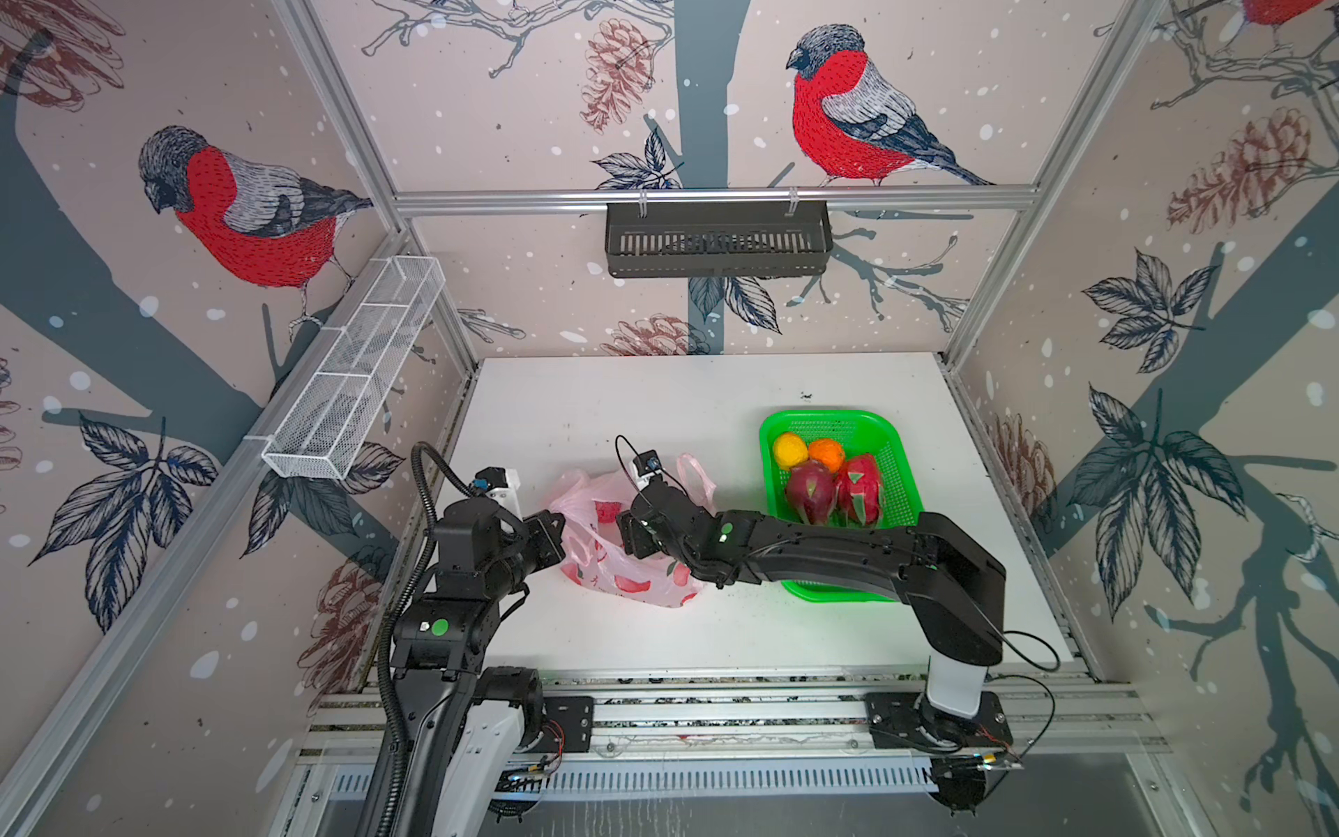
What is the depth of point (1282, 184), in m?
0.56
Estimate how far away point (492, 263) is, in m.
1.10
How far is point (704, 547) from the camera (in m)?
0.63
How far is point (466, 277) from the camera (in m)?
1.11
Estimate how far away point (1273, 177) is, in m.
0.57
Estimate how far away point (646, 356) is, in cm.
128.9
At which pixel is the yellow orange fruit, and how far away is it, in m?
(790, 451), 0.990 m
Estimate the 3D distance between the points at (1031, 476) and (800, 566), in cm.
71.7
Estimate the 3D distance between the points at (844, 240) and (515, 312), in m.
0.75
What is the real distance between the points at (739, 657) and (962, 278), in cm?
92.0
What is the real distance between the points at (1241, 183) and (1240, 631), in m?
0.54
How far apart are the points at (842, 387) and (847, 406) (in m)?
0.05
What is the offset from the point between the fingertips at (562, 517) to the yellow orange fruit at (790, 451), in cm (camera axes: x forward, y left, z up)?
24.3, -38.7, 7.3
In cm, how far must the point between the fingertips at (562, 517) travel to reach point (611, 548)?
8.6
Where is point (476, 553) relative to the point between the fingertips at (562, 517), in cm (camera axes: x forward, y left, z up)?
-21.7, 3.7, 1.1
